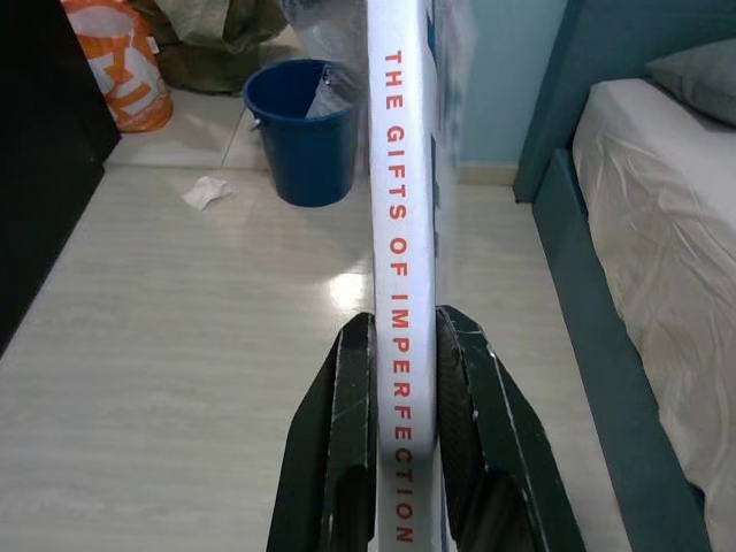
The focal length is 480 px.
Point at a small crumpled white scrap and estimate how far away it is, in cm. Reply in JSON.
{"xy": [206, 190], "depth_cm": 125.2}
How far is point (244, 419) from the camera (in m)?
0.848
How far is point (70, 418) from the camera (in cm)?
85.6
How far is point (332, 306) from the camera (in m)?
1.014
